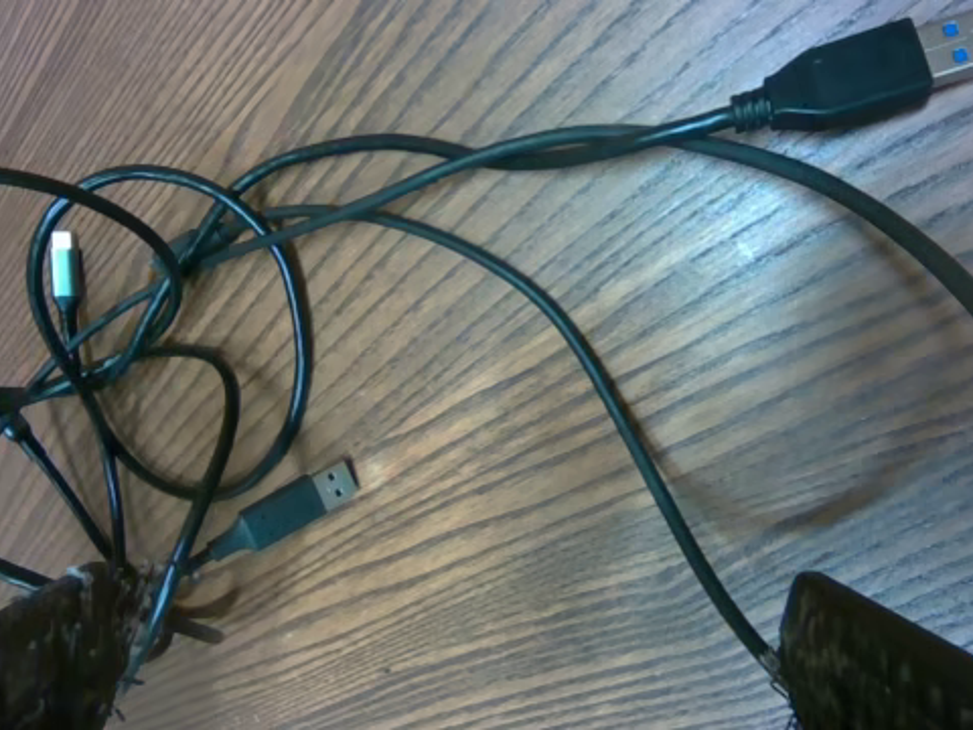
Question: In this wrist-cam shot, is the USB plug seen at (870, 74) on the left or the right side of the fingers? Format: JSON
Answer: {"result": "right"}

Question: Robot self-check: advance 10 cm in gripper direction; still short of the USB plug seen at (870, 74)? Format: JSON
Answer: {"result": false}

